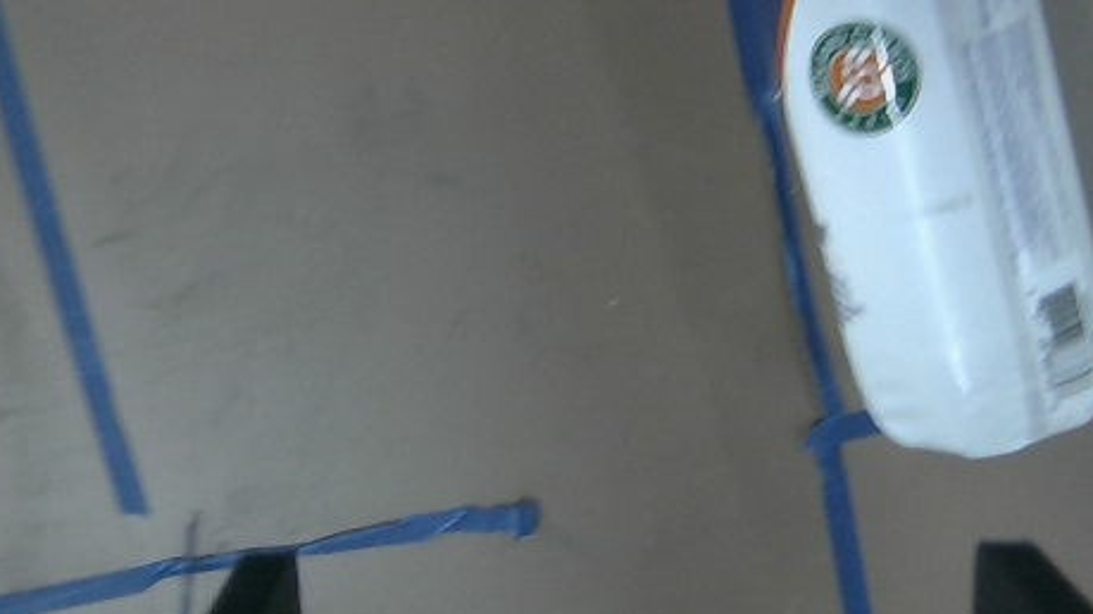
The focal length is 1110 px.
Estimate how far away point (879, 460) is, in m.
0.384
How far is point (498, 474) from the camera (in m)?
0.383
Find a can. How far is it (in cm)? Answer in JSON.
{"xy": [889, 22], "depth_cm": 29.2}
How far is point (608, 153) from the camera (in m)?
0.364
